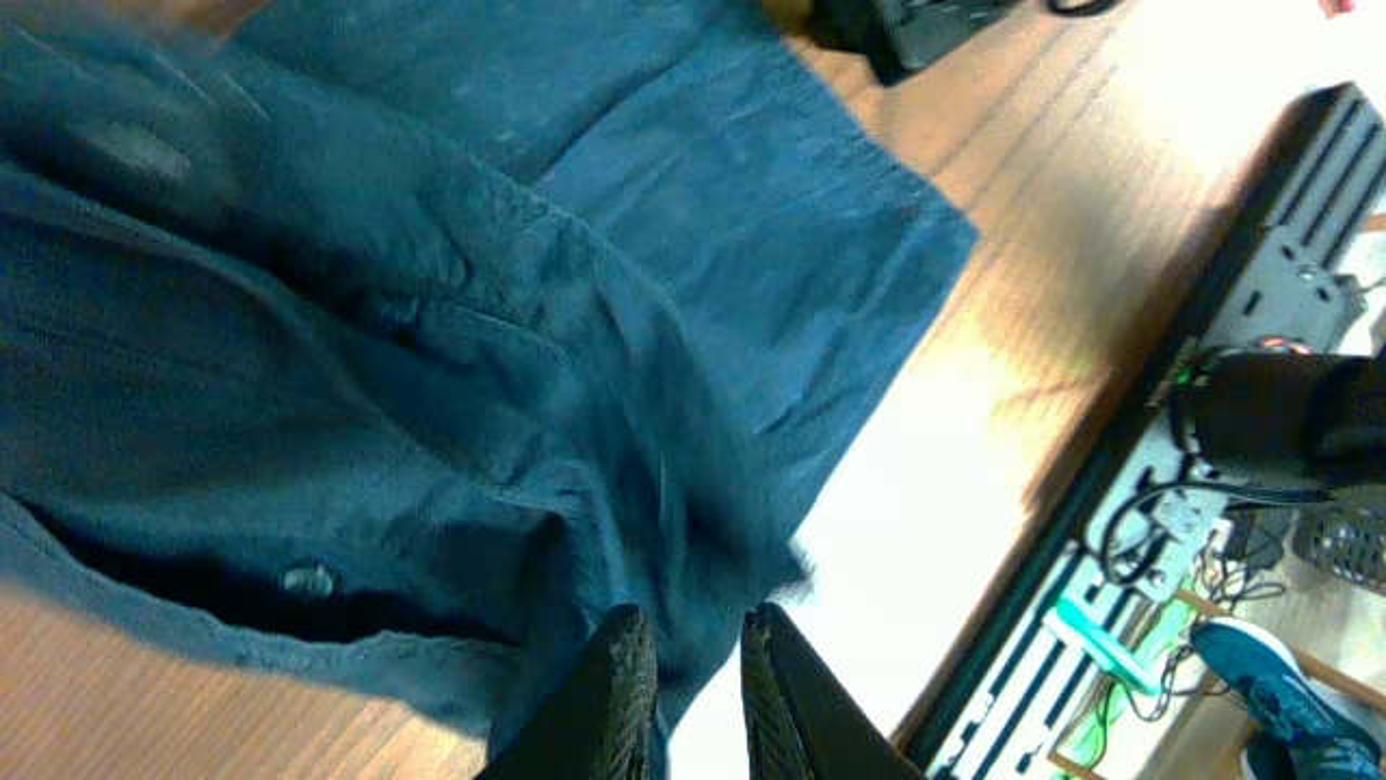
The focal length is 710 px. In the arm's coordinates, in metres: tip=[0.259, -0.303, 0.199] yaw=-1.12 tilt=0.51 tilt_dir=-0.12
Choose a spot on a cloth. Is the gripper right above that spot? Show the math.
Cloth: at (464, 315)
Spot straight below the gripper: (558, 460)
Gap right in the picture: about -0.034 m
Gap up in the picture: about 0.055 m
Picture right, in the arm's axes = (cos(yaw), sin(yaw)) = (cos(-1.12), sin(-1.12)) = (0.436, -0.900)
Picture up, in the arm's axes = (-sin(yaw), cos(yaw)) = (0.900, 0.436)
Move = gap right * picture right + gap up * picture up = -0.034 * (0.436, -0.900) + 0.055 * (0.900, 0.436) = (0.035, 0.055) m
Target = tip + move = (0.259, -0.303) + (0.035, 0.055) = (0.294, -0.248) m
Length of the move = sqrt(0.035^2 + 0.055^2) = 0.065 m
Lined up (within 0.02 m)? 0.065 >= 0.02, so no
